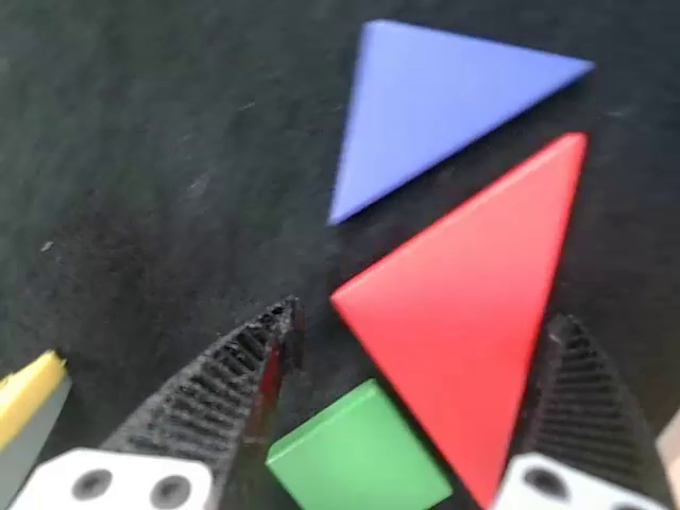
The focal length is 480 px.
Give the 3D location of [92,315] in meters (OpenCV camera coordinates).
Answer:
(-0.078, 0.022, 0.157)

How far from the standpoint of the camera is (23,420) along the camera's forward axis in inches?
5.76

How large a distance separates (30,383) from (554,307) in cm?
15.5

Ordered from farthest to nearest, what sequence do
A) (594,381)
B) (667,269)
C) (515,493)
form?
(667,269), (594,381), (515,493)

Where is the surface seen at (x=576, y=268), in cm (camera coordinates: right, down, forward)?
(6.2, 0.5, 12.4)

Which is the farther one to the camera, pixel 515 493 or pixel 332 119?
pixel 332 119

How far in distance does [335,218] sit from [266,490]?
9.2cm

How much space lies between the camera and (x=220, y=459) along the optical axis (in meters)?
0.081

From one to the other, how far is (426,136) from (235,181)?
5.6 cm

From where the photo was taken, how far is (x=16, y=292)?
16.3 cm

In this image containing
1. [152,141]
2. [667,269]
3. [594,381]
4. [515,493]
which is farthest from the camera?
[152,141]

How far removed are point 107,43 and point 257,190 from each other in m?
0.062

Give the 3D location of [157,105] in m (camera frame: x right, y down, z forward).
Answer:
(-0.051, -0.041, 0.141)

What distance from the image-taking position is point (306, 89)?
131 mm

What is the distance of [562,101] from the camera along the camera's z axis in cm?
11.9

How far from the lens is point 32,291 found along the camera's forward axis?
16.1 cm

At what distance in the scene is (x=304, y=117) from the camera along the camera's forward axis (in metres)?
0.132

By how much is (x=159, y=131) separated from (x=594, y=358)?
12.7 centimetres

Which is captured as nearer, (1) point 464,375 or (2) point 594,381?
(2) point 594,381

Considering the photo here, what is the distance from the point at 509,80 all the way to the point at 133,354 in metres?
0.135

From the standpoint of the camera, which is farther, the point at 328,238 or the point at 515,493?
the point at 328,238

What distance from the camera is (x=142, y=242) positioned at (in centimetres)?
14.9

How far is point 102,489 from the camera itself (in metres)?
0.075
